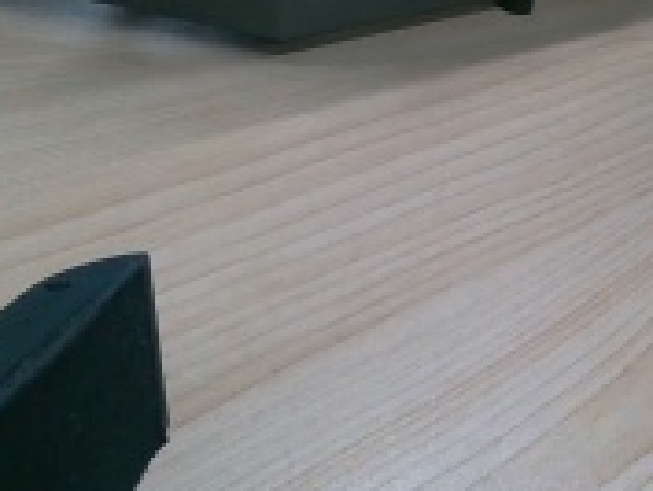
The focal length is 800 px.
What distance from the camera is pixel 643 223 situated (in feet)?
0.801

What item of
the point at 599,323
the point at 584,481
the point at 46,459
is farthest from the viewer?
the point at 599,323

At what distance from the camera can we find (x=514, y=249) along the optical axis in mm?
230

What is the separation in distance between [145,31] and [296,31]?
0.058 metres

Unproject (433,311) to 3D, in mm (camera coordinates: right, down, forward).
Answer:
(28, 17, 207)

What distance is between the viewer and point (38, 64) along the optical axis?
28.2 centimetres

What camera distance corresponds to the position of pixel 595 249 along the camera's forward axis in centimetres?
23.3

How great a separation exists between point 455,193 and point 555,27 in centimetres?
14.4

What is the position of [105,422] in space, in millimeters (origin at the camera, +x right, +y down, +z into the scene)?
(-22, 18, 85)

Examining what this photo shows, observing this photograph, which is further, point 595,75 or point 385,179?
point 595,75

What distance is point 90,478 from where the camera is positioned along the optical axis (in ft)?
0.272

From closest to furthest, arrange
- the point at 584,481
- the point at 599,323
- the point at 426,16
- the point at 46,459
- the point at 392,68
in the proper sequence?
the point at 46,459 → the point at 584,481 → the point at 599,323 → the point at 392,68 → the point at 426,16

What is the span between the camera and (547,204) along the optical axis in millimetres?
247

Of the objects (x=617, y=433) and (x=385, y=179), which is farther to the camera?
(x=385, y=179)

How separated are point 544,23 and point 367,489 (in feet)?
0.833

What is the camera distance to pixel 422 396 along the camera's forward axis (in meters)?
0.187

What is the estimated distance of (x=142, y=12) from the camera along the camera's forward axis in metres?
0.318

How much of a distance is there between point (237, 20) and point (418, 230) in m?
0.110

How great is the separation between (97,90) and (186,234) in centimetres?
7.8

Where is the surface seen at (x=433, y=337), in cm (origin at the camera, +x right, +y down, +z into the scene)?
(2.7, 2.3, 20.1)

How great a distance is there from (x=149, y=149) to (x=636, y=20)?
243 millimetres

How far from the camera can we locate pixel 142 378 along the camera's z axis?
9.4 centimetres

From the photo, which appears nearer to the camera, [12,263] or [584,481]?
[584,481]
